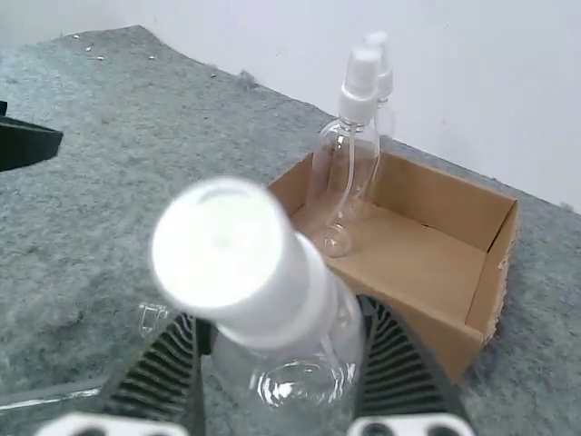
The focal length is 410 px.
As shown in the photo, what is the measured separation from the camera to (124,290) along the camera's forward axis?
28.0cm

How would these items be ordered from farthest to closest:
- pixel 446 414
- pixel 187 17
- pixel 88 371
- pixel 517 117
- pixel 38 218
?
pixel 187 17 → pixel 517 117 → pixel 38 218 → pixel 88 371 → pixel 446 414

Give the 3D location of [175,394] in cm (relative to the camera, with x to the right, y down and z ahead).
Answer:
(-2.6, 3.8, 8.8)

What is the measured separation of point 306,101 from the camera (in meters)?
0.585

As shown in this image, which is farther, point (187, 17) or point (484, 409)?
point (187, 17)

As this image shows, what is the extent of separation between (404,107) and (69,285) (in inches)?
16.30

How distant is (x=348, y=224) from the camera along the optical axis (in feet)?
1.232

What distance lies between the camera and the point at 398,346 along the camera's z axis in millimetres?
99

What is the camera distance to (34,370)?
0.226 metres

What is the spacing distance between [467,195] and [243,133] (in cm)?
26.1

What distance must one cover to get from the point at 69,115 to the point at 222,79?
22.3 cm

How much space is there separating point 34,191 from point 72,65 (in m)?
0.307

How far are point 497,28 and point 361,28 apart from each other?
0.153 m

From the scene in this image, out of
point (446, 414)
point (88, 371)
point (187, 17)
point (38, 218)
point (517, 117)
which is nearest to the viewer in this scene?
point (446, 414)

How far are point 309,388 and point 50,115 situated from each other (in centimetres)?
46.7

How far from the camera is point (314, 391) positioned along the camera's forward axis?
0.366 feet

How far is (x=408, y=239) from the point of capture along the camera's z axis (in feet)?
1.185

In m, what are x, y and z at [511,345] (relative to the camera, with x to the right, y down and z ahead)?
(0.155, 0.092, 0.299)

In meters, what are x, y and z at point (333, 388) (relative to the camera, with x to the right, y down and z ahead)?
(0.010, 0.046, 0.112)

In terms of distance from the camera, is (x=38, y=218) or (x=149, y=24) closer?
(x=38, y=218)

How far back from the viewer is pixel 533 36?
0.407 m

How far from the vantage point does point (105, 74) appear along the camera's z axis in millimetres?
559

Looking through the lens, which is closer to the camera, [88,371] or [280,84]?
[88,371]
